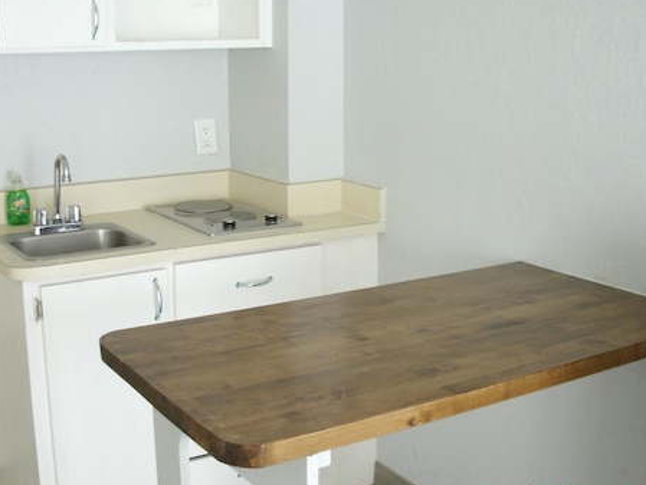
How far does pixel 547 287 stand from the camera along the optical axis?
2254mm

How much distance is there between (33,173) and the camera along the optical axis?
307 cm

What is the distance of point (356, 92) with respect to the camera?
308cm

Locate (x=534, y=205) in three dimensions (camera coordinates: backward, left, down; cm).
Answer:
(-245, -56, -10)

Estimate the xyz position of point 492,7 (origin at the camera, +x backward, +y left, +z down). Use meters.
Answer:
(-2.50, -0.46, -0.64)

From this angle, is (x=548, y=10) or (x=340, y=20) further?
(x=340, y=20)

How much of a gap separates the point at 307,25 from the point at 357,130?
39 centimetres

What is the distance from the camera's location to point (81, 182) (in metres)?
3.18

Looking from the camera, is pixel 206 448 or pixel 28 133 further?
pixel 28 133

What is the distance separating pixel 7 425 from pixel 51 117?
102 centimetres

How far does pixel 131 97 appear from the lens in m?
3.24

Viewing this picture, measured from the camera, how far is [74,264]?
2542 mm

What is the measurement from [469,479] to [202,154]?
1513 mm

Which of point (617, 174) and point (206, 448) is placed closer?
point (206, 448)

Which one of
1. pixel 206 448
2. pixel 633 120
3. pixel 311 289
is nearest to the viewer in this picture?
pixel 206 448

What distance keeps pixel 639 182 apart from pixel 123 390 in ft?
5.13

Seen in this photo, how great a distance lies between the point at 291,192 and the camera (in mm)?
3111

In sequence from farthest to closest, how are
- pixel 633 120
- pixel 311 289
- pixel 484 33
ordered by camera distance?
pixel 311 289 > pixel 484 33 > pixel 633 120

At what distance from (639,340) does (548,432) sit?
2.29 ft

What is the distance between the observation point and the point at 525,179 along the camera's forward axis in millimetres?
2470

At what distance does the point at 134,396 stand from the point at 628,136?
157 cm

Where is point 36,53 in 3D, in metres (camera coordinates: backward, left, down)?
(-3.00, 0.94, -0.62)

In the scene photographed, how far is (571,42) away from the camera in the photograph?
7.45 ft
